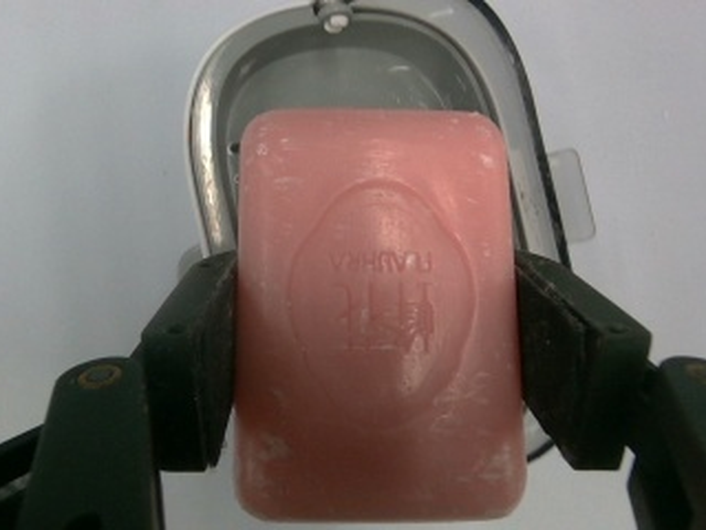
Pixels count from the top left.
Give a pixel on the pink soap bar, and its distance along the optical axis in metres.
Answer: [376, 316], 0.076 m
